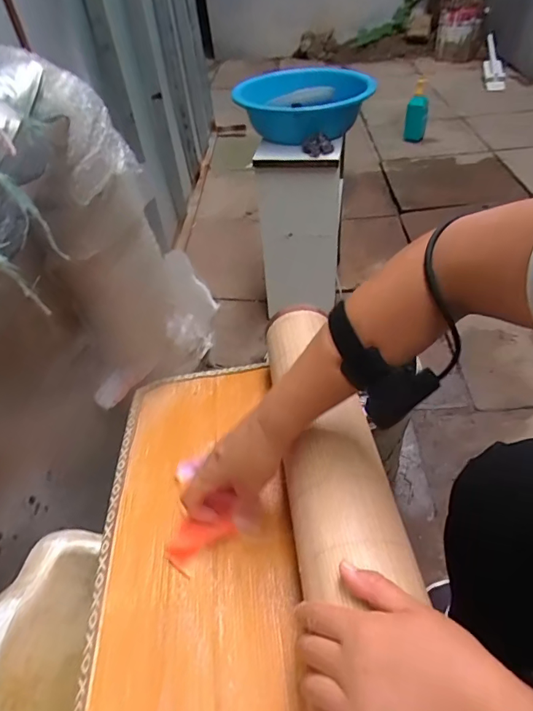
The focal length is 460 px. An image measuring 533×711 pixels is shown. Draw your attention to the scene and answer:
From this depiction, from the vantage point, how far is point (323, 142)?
3.468 ft

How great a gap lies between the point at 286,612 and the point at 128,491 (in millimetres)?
235

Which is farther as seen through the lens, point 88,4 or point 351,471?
point 88,4

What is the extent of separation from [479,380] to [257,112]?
35.53 inches

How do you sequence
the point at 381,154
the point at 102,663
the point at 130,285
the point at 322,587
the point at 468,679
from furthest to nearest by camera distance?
the point at 381,154 → the point at 130,285 → the point at 102,663 → the point at 322,587 → the point at 468,679

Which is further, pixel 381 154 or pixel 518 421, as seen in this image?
pixel 381 154

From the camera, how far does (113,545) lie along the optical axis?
1.626 feet

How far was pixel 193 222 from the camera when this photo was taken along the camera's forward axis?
1840 millimetres

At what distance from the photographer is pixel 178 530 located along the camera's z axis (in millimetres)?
493

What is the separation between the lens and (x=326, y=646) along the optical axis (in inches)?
12.39

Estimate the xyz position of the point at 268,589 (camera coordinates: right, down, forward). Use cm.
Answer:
(0.2, 22.7, 44.3)

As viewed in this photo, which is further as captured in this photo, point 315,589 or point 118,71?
point 118,71

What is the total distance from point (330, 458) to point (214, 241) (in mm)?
1597

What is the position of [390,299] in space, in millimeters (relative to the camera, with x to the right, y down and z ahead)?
(99, -45, 363)

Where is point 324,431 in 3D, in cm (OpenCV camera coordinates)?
(5.9, 7.8, 46.5)

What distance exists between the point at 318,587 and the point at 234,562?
124 millimetres

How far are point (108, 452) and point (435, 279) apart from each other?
54.4cm

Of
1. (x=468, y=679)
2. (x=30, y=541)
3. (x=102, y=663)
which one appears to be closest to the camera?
(x=468, y=679)

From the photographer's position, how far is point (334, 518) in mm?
394

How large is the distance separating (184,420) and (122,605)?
0.801ft

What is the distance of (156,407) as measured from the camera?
2.143ft

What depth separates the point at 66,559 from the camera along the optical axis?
0.47m

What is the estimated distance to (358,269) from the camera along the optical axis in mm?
1647
